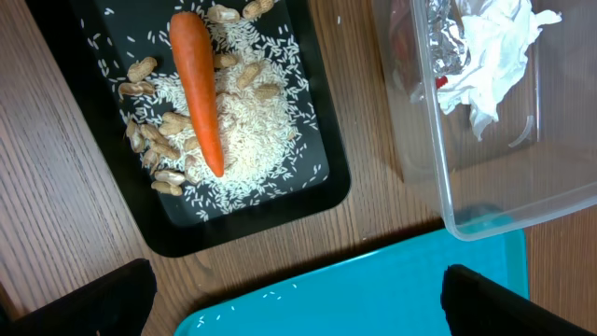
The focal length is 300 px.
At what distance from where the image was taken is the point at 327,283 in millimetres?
341

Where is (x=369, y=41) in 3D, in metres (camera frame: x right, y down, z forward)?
(0.065, -0.118, 0.281)

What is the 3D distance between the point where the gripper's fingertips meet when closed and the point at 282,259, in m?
0.243

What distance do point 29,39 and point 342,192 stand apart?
0.953ft

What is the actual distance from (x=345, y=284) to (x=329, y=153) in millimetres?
156

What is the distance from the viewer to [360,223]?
33.0 cm

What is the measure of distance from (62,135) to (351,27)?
276mm

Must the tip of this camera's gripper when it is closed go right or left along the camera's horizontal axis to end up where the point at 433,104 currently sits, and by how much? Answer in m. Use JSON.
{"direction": "right", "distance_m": 0.090}

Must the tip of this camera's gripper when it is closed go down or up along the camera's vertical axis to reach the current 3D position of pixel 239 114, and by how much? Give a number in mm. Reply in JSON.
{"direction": "up", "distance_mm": 82}

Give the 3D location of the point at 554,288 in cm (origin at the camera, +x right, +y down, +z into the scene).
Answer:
(33.7, 15.8, 39.6)

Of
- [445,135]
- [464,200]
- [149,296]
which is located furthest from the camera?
[464,200]

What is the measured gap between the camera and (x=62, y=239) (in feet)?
0.947

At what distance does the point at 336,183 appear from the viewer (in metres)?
0.296

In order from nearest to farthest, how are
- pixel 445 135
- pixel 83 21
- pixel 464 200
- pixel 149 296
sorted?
pixel 149 296 → pixel 83 21 → pixel 445 135 → pixel 464 200

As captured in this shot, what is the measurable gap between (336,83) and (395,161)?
102 mm

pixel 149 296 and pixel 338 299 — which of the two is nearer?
pixel 149 296

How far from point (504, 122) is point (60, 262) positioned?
47.6 cm

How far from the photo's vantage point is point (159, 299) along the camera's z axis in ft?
1.051

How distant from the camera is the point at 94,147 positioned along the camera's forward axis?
272 millimetres

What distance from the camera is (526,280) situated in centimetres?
36.9

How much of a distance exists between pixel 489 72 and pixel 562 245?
26.5 centimetres

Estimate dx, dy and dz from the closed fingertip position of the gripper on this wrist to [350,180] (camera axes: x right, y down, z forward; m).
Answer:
(0.047, -0.023, 0.178)

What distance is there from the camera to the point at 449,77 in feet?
0.892

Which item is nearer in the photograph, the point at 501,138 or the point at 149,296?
the point at 149,296

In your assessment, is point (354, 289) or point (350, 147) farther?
point (354, 289)

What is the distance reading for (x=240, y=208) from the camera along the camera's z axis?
303 millimetres

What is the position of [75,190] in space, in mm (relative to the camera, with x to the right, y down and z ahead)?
(-209, 20, 279)
